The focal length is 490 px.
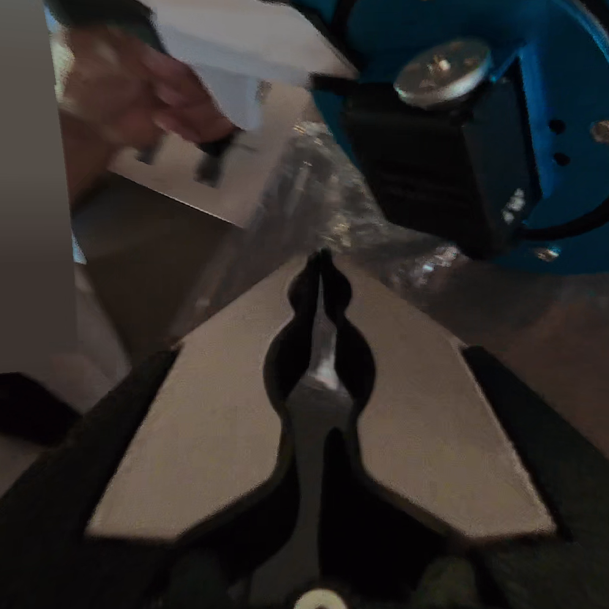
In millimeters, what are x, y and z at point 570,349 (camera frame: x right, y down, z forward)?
(87, 15, 155)

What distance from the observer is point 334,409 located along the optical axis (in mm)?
202

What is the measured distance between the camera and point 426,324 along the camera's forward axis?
0.10m

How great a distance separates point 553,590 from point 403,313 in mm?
58

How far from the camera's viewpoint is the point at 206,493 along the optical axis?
0.07m

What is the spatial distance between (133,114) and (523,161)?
8.01 inches

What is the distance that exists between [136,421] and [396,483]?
0.139 feet

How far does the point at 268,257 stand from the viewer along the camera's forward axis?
0.837 ft

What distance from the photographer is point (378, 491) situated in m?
0.07

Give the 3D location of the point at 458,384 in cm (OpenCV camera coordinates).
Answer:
(2.7, 1.4, 8.5)

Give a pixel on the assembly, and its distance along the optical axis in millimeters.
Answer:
(565, 15), 92 millimeters

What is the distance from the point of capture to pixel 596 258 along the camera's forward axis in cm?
14.0

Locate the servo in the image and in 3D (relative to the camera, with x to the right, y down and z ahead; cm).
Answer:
(431, 161), at (3.1, -3.3, 11.5)

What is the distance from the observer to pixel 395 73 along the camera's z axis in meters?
0.12

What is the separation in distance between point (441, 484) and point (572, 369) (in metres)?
0.11

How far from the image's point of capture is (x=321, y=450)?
0.20 metres
